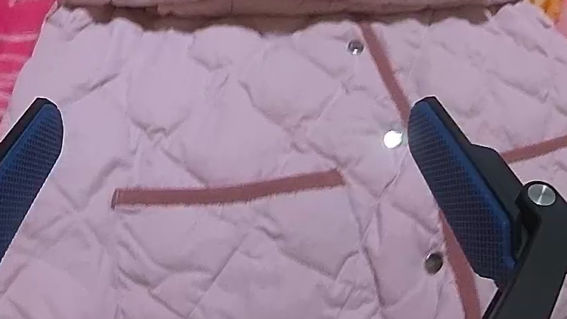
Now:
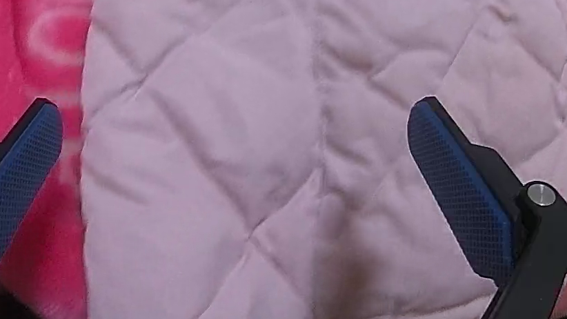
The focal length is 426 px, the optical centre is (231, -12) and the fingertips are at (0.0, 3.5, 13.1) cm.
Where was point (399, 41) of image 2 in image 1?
[170, 265]
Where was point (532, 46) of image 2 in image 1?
[300, 255]
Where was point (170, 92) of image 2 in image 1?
[21, 300]
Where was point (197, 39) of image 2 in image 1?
[36, 263]
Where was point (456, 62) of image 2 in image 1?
[219, 278]
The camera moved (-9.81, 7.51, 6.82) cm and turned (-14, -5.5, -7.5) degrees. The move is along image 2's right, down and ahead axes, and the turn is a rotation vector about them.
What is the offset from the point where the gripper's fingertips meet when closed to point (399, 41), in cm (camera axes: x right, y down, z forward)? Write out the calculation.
In image 1: (170, 265)
Lens distortion: too large to triangulate
Depth by eye ~ 16.6 cm
Right of the camera ~ 6.9 cm
Down from the camera ~ 2.2 cm
From the fingertips = (right, down, depth) - fingertips = (6.9, 2.2, 16.6) - (0.0, 3.5, 13.1) = (6.9, -1.3, 3.5) cm
If I closed now, would that point be between the fingertips? no
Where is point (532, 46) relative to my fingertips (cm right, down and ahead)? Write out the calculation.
In image 1: (300, 255)
Lens distortion: too large to triangulate
Depth by eye ~ 16.4 cm
Right of the camera ~ 14.2 cm
Down from the camera ~ 2.7 cm
From the fingertips = (right, down, depth) - fingertips = (14.2, 2.7, 16.4) - (0.0, 3.5, 13.1) = (14.2, -0.8, 3.3) cm
If I closed now, would that point be between the fingertips? no
